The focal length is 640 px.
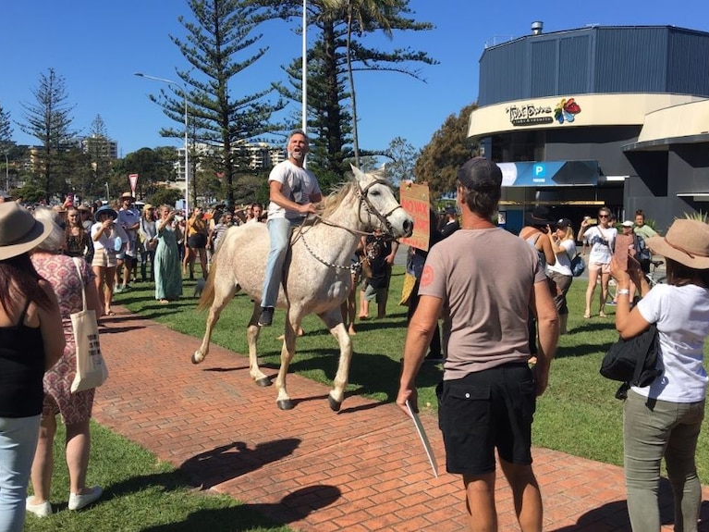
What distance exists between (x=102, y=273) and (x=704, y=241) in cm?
1006

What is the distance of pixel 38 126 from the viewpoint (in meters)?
54.5

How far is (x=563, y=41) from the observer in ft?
140

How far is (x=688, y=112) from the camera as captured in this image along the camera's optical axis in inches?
1330

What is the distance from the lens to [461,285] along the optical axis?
2.94 metres

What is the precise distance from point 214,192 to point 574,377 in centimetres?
3512

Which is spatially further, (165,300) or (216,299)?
(165,300)

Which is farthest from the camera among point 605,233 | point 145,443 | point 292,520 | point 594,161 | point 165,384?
point 594,161

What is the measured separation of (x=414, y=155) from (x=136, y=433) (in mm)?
71127

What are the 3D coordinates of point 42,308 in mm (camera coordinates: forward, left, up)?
(3130, 1515, -207)

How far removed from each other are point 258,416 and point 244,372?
5.59ft

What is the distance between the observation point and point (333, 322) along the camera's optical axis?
6521 millimetres

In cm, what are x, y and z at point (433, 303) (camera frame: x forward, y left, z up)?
(296, -37, -18)

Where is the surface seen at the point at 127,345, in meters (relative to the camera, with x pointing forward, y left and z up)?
(9.23, 3.27, -1.14)

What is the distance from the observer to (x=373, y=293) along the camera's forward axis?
11.3 meters

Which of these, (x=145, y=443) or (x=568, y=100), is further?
(x=568, y=100)

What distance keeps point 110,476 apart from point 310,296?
2451 mm

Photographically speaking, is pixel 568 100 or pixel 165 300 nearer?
pixel 165 300

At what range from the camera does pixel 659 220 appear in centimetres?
3774

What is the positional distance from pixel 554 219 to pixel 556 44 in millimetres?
39708

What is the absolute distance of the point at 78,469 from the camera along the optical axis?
13.4 ft

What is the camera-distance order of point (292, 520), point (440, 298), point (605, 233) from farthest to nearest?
point (605, 233) → point (292, 520) → point (440, 298)

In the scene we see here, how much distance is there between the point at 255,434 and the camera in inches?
219
